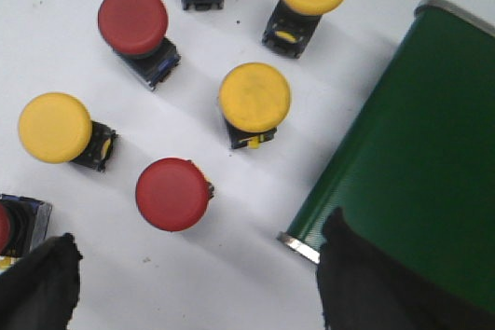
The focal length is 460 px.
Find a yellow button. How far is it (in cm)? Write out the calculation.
Pixel: (54, 122)
Edge pixels: (19, 127), (91, 127)
Span in the image = 91 - 19 = 72 px
Physical span ≈ 3.8 cm
Depth = focal length * physical span / span in the image = 460 * 3.8 / 72 = 24.3 cm
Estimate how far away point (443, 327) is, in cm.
7.2
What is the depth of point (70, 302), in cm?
12.0
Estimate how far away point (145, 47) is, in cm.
24.5
